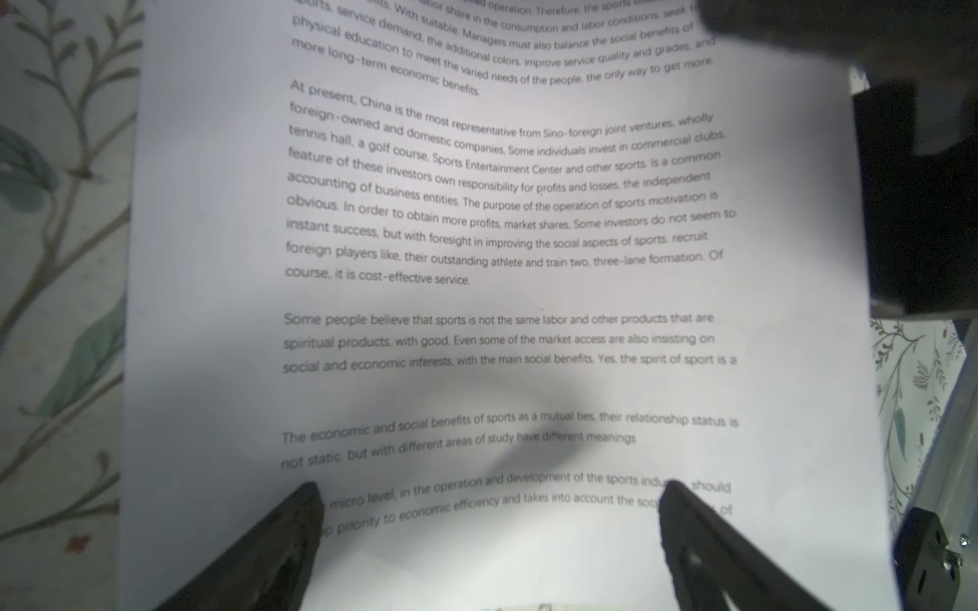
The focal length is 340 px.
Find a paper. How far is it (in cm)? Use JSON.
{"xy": [497, 268], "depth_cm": 12.1}
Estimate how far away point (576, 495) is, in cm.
12.8
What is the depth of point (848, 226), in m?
0.108
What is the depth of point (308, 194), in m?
0.100
